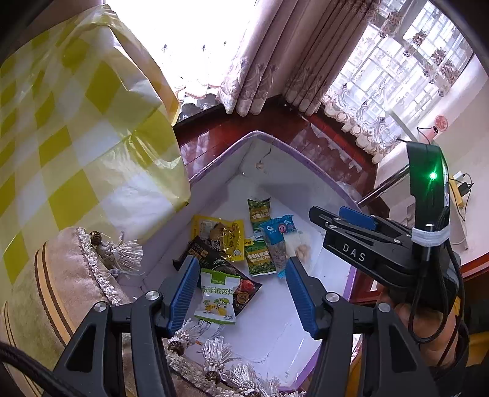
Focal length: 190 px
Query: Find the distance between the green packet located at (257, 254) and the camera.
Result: 30.5 centimeters.
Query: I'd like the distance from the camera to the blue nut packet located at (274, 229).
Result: 33.3 centimeters.
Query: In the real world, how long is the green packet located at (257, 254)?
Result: 5.9 centimeters.
